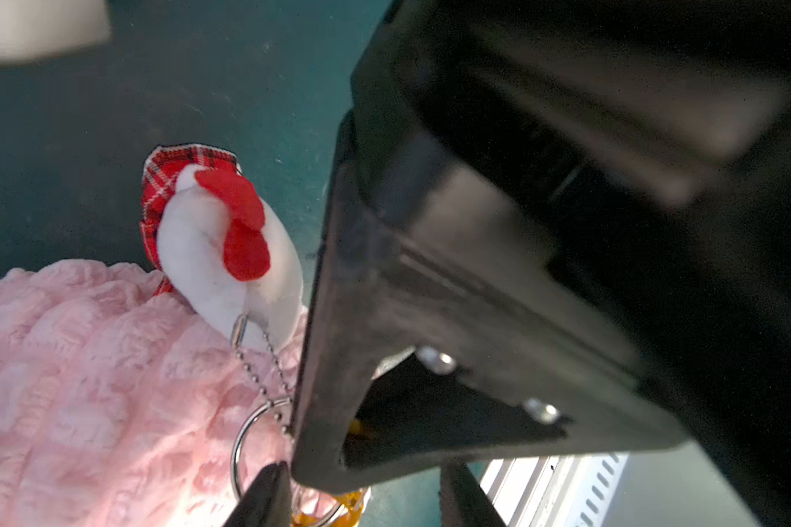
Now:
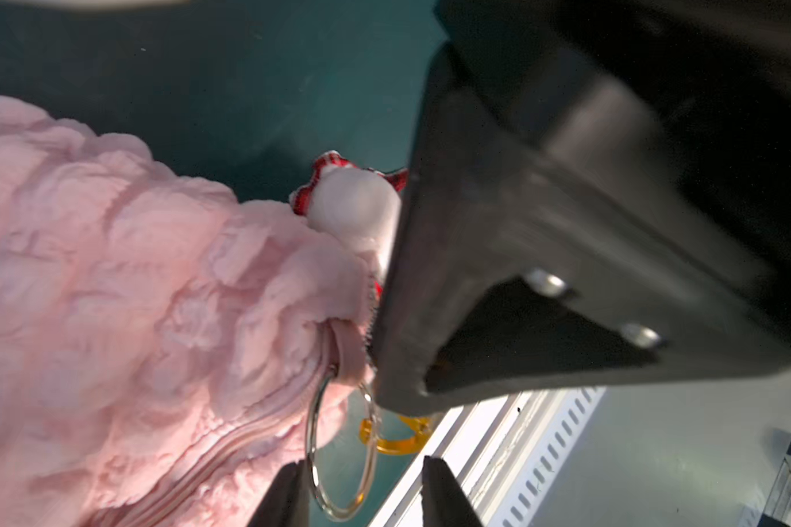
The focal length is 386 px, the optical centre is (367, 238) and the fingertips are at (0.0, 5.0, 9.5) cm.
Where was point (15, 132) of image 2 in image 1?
[80, 291]
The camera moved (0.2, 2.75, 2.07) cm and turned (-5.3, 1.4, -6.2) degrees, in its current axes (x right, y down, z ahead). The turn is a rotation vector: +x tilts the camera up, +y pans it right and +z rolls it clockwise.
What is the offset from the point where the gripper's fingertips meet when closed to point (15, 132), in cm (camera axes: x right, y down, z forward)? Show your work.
Match in image 1: (80, 291)
Lens distortion: small, but non-square pixels can throw off triangulation
Depth: about 12.1 cm
Right of the camera = (x - centre x) * depth / focal length = (15 - 367) * 12.1 / 386 = -11.0 cm
Down from the camera = (y - centre y) * depth / focal length = (132 - 238) * 12.1 / 386 = -3.3 cm
Offset = (right, down, depth) - fingertips = (-11.0, -3.3, 12.1) - (0.0, 5.0, 9.5) = (-11.0, -8.3, 2.6) cm
Would the fingertips close on that exact spot? no
